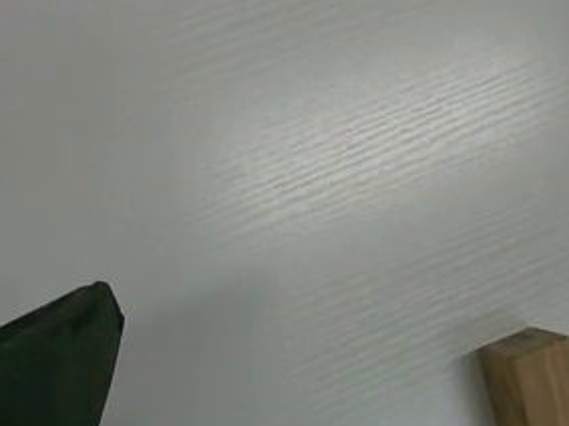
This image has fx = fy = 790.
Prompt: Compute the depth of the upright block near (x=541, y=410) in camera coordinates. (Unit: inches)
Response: Roughly 12.0 inches.

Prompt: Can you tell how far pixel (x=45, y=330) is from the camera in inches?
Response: Roughly 5.0 inches.

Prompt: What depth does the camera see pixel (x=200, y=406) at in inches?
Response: Roughly 12.0 inches.

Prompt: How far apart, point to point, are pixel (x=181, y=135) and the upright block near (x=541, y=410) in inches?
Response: Roughly 7.0 inches.

